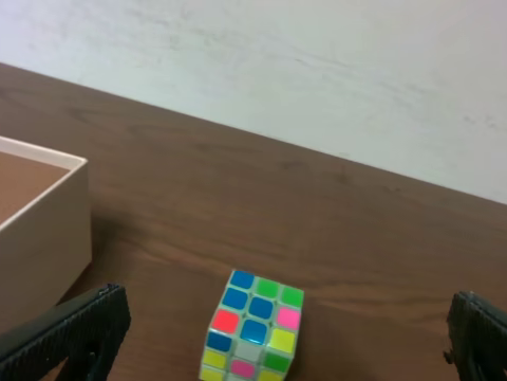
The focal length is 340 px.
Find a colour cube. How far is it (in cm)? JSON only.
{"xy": [251, 334], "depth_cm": 21.3}
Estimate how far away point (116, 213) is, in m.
0.35
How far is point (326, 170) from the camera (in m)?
0.56
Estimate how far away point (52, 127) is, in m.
0.46
